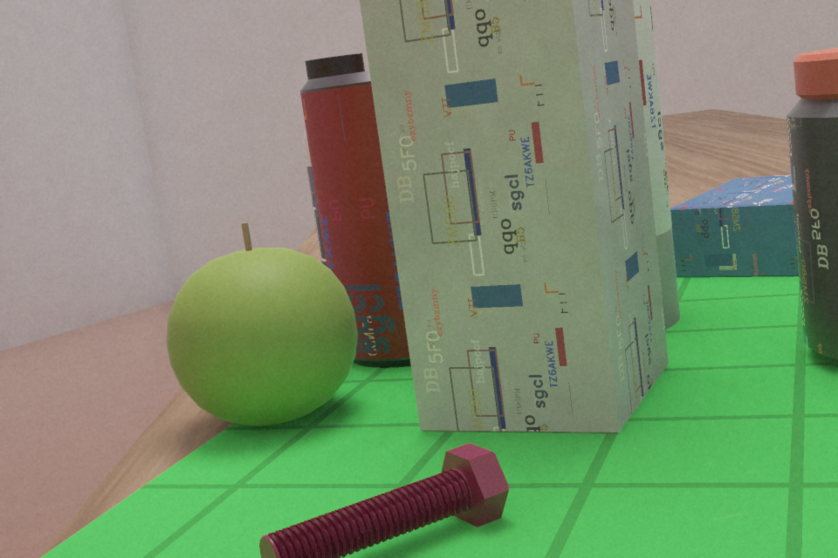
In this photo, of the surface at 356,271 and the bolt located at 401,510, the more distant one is the surface at 356,271.
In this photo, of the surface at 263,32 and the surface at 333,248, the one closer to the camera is the surface at 333,248.
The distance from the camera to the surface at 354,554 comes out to 287 millimeters.
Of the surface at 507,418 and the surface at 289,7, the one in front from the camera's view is the surface at 507,418.
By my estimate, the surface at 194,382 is 389 millimeters from the camera.
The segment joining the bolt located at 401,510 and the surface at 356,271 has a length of 189 millimeters.
